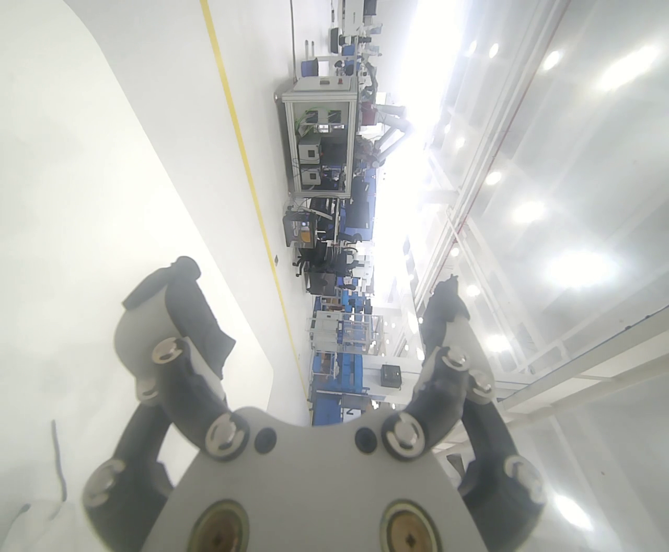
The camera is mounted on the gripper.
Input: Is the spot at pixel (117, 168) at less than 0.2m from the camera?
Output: no
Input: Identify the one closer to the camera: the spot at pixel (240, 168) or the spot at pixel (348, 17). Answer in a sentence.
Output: In the depth comparison of the spot at pixel (240, 168) and the spot at pixel (348, 17), the closer one is the spot at pixel (240, 168).
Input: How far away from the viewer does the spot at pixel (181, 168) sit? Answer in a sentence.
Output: From the viewpoint of this photo, the spot at pixel (181, 168) is 1.28m away.
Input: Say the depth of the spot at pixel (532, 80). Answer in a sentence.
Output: From where the picture was taken, the spot at pixel (532, 80) is about 4.19m away.
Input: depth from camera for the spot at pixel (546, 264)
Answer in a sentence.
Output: The scene depth at the spot at pixel (546, 264) is 3.81m.
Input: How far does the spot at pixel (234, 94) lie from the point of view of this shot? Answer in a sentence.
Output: The estimated depth of the spot at pixel (234, 94) from the camera is 1.72m.
